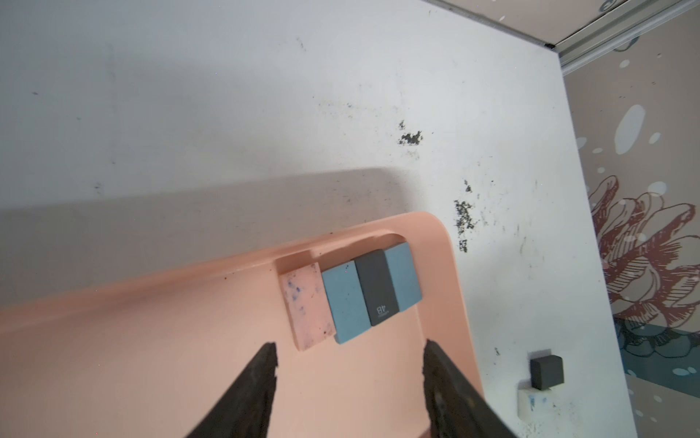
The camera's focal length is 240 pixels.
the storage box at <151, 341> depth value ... 12.1 cm
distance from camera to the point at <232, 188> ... 14.9 cm
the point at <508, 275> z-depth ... 26.2 cm
